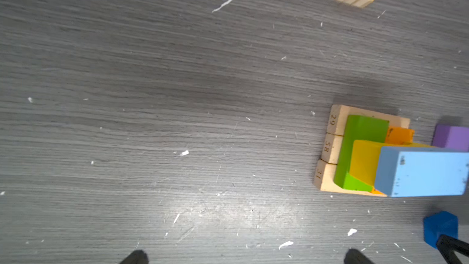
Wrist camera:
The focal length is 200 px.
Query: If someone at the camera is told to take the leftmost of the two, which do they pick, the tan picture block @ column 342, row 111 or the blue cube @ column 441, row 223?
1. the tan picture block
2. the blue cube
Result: 1
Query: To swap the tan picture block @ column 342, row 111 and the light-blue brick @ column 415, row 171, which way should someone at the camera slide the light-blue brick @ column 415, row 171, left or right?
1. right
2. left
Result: 2
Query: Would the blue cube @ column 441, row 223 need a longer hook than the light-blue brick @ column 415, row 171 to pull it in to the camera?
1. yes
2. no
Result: 1
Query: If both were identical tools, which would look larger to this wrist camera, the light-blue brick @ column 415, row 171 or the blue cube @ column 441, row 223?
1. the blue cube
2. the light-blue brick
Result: 2
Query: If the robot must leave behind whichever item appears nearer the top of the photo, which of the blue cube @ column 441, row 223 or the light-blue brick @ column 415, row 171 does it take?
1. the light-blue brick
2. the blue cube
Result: 2
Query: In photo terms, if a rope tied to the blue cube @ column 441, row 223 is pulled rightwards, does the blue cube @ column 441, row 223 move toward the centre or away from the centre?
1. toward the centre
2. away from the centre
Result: 2
